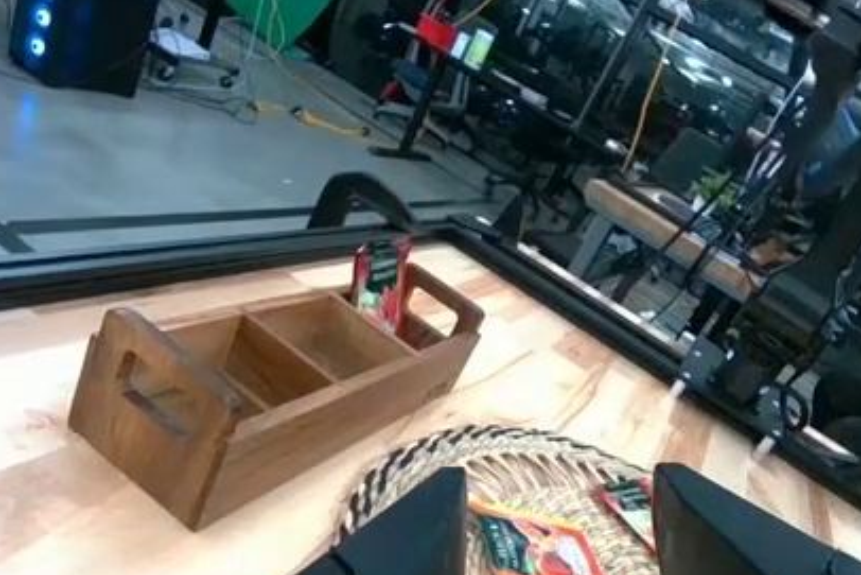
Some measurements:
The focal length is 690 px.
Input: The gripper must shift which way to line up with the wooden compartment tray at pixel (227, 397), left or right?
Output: left
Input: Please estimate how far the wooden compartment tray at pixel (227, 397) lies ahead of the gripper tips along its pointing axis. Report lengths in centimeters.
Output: 14.6cm
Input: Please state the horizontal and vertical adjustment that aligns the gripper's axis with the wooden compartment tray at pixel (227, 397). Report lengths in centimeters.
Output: left 11.5cm and down 3.9cm
